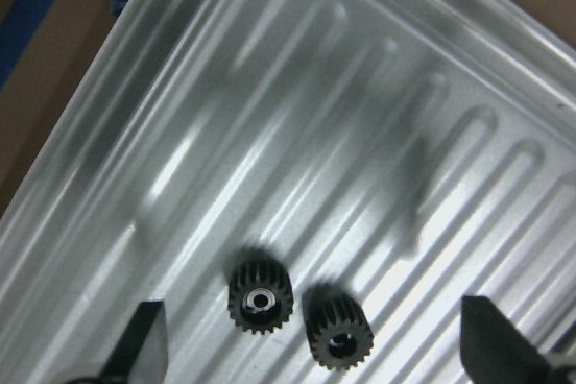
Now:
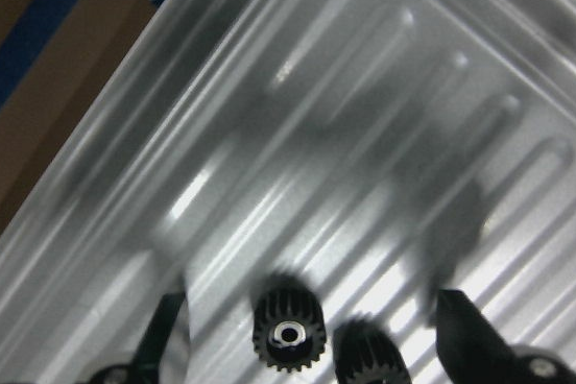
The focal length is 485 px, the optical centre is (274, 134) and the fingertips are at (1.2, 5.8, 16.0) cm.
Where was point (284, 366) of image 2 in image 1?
[257, 329]
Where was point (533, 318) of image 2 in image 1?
[478, 268]
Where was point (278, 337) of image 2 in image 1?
[250, 304]
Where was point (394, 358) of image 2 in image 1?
[356, 313]
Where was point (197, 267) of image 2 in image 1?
[174, 248]
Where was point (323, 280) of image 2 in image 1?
[288, 250]
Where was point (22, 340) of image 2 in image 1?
[20, 329]
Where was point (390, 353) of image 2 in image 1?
[352, 309]
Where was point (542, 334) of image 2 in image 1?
[486, 283]
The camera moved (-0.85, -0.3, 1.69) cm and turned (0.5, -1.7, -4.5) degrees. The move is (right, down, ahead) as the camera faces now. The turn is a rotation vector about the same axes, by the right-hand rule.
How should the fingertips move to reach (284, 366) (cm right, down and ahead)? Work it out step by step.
Same point in image 1: (257, 329)
Lens distortion: small
With the camera's turn undone = (257, 329) rotated by (-0.5, 1.7, 4.5) degrees = (256, 332)
Shift in y = 332 - 366 = -34 px
Pixels from centre = 332 - 134 = 198 px
Depth = (focal length · move down - pixels from centre · move ahead) / shift = (485 · (-0.3) - 198 · 1.69) / (-34) = (-145.5 - 334.62) / (-34) = -480.12 / (-34) = 14.1 cm
Right of the camera = (x - centre x) · depth / focal length = (284 - 274) · 14.1 / 485 = 0.3 cm
Down from the camera = (y - centre y) · depth / focal length = (366 - 134) · 14.1 / 485 = 6.7 cm
From the fingertips = (right, down, depth) - fingertips = (0.3, 6.7, 14.1) - (1.2, 5.8, 16.0) = (-0.9, 0.9, -1.9) cm
Would the fingertips close on that exact spot? yes
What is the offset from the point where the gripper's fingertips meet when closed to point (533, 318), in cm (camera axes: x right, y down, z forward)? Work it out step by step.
Same point in image 1: (478, 268)
Lens distortion: small
With the camera's turn undone = (478, 268) rotated by (-0.5, 1.7, 4.5) degrees = (484, 291)
Shift in x = 484 - 533 = -49 px
Pixels from centre = 484 - 274 = 210 px
Depth = (focal length · move right - pixels from centre · move ahead) / shift = (485 · (-0.85) - 210 · 1.69) / (-49) = (-412.25 - 354.9) / (-49) = -767.15 / (-49) = 15.7 cm
Right of the camera = (x - centre x) · depth / focal length = (533 - 274) · 15.7 / 485 = 8.4 cm
Down from the camera = (y - centre y) · depth / focal length = (318 - 134) · 15.7 / 485 = 6.0 cm
From the fingertips = (right, down, depth) - fingertips = (8.4, 6.0, 15.7) - (1.2, 5.8, 16.0) = (7.2, 0.2, -0.3) cm
Would the fingertips close on that exact spot? no
